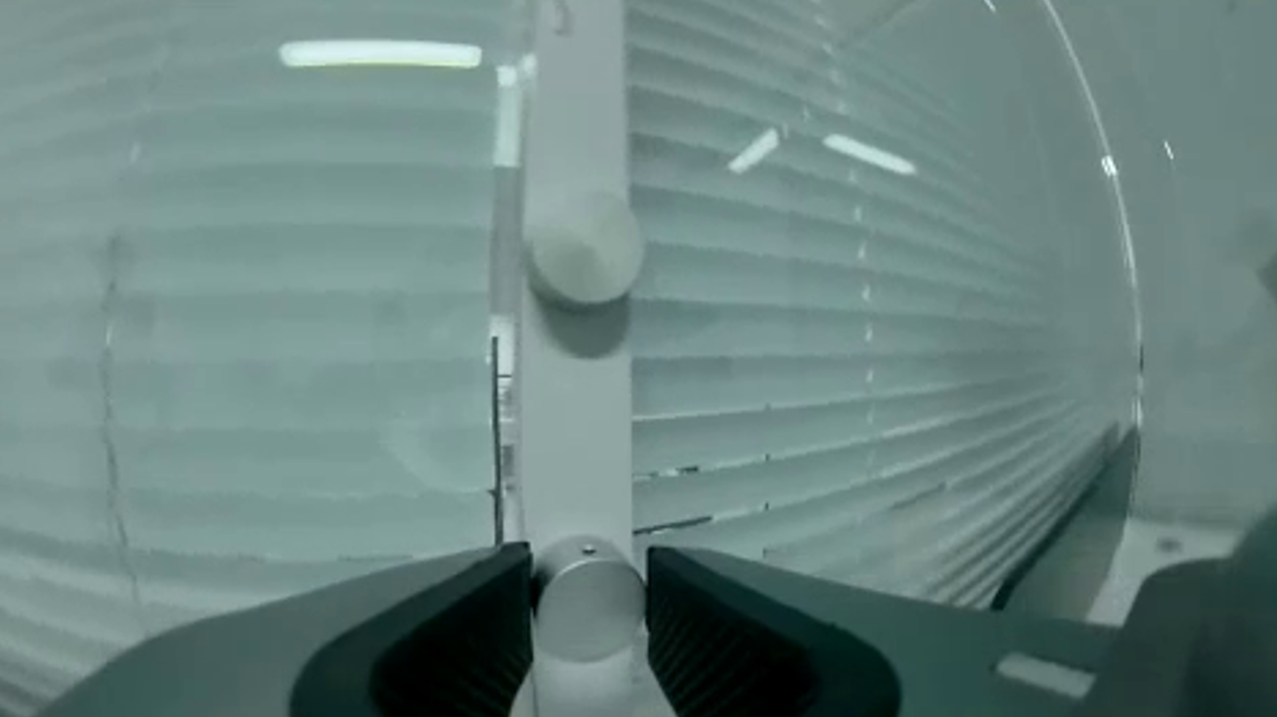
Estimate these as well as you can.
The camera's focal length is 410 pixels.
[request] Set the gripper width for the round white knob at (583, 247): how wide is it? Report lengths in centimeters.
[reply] 2.9 cm or so.
